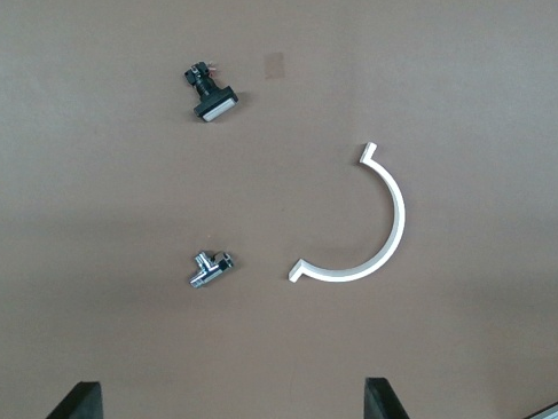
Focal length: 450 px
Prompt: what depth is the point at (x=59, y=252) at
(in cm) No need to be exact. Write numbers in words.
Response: fifty-seven centimetres

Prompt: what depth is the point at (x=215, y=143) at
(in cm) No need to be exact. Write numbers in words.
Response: fifty-five centimetres

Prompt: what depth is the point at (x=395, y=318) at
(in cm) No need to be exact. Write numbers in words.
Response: fifty-eight centimetres

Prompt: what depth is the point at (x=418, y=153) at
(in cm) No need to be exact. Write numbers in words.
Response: fifty-five centimetres

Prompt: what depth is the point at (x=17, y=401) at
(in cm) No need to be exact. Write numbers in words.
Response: fifty-nine centimetres

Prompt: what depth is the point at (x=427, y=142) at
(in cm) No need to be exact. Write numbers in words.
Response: fifty-four centimetres

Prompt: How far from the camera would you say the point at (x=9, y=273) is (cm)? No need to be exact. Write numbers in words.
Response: fifty-seven centimetres

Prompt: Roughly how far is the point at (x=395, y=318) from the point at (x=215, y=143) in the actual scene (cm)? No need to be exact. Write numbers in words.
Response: thirty-two centimetres

